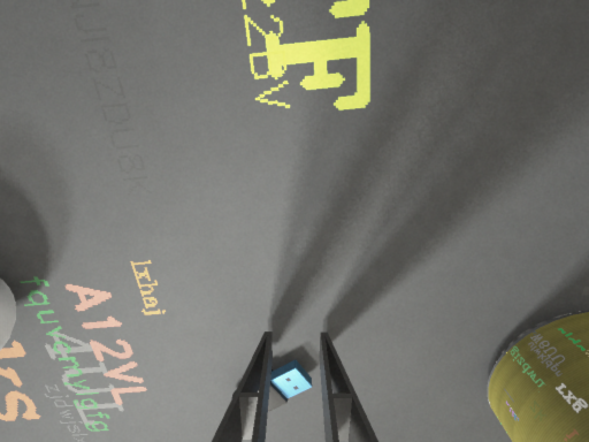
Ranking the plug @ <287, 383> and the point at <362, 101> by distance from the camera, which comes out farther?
the plug @ <287, 383>
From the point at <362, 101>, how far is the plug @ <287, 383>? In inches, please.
about 4.2 inches
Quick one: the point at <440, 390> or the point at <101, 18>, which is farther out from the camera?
the point at <440, 390>
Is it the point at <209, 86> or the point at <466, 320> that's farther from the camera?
the point at <466, 320>
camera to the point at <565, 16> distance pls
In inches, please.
about 3.3 inches
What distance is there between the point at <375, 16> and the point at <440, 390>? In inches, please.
about 5.6 inches
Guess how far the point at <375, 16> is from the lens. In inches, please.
about 3.2 inches
